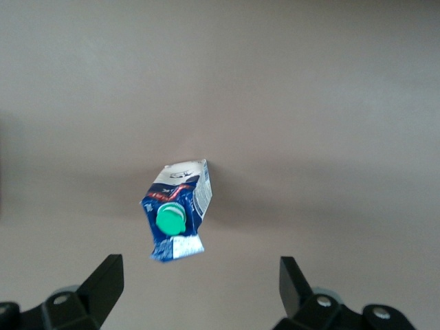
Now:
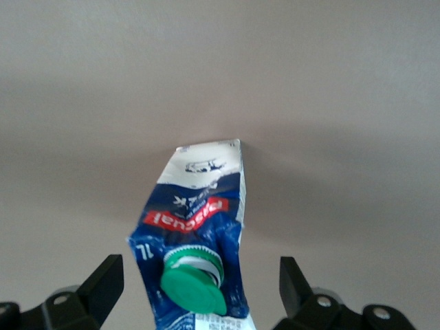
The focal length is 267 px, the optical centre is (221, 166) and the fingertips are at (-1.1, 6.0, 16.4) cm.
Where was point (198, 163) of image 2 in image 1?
[177, 173]
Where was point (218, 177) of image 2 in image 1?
[187, 178]
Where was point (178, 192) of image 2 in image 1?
[165, 187]
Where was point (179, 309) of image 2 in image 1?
[165, 235]
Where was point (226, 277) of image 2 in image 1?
[187, 220]
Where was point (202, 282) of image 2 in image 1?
[175, 216]
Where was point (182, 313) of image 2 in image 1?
[166, 238]
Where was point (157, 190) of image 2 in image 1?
[153, 185]
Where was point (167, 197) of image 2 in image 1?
[159, 189]
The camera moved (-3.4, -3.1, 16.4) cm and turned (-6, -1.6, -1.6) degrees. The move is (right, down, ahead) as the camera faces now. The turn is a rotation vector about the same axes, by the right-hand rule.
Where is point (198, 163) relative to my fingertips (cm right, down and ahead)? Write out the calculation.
In image 1: (177, 173)
Lens distortion: small
With the camera's turn undone = (177, 173) rotated by (6, 1.6, 1.6) degrees = (185, 144)
Disparity in y = 144 - 163 = -19 px
Pixels from centre = 144 - 166 = -22 px
Depth = (focal length × move down - pixels from centre × move ahead) / disparity = (267 × (-3.1) - (-22) × 16.4) / (-19) = (-827.7 - (-360.8)) / (-19) = -466.9 / (-19) = 24.6 cm
Right of the camera = (x - centre x) × depth / focal length = (198 - 221) × 24.6 / 267 = -2.1 cm
Down from the camera = (y - centre y) × depth / focal length = (163 - 166) × 24.6 / 267 = -0.3 cm
From the fingertips = (right, down, depth) - fingertips = (-2.1, -0.3, 24.6) - (-1.1, 6.0, 16.4) = (-1.0, -6.3, 8.2) cm
Between the fingers? no
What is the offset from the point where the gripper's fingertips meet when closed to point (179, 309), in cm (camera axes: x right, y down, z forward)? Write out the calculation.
In image 1: (165, 235)
Lens distortion: small
With the camera's turn undone = (165, 235) rotated by (6, 1.6, 1.6) degrees = (172, 204)
Disparity in y = 204 - 309 = -105 px
Pixels from centre = 204 - 166 = 38 px
Depth = (focal length × move down - pixels from centre × move ahead) / disparity = (267 × (-3.1) - 38 × 16.4) / (-105) = (-827.7 - 623.2) / (-105) = -1450.9 / (-105) = 13.8 cm
Right of the camera = (x - centre x) × depth / focal length = (179 - 221) × 13.8 / 267 = -2.2 cm
Down from the camera = (y - centre y) × depth / focal length = (309 - 166) × 13.8 / 267 = 7.4 cm
From the fingertips = (right, down, depth) - fingertips = (-2.2, 7.4, 13.8) - (-1.1, 6.0, 16.4) = (-1.1, 1.4, -2.6) cm
Between the fingers? maybe
